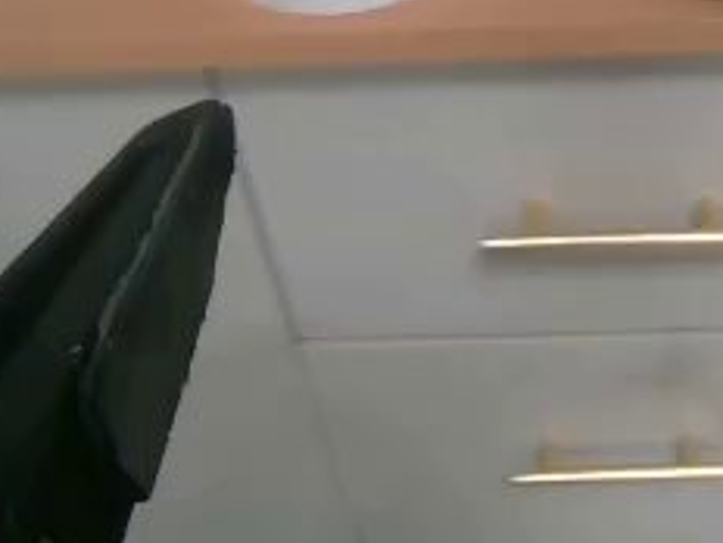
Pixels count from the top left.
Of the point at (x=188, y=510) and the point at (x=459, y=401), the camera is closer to the point at (x=459, y=401).
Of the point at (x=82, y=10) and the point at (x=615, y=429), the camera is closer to the point at (x=82, y=10).
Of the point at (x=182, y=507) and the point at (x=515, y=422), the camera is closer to the point at (x=515, y=422).
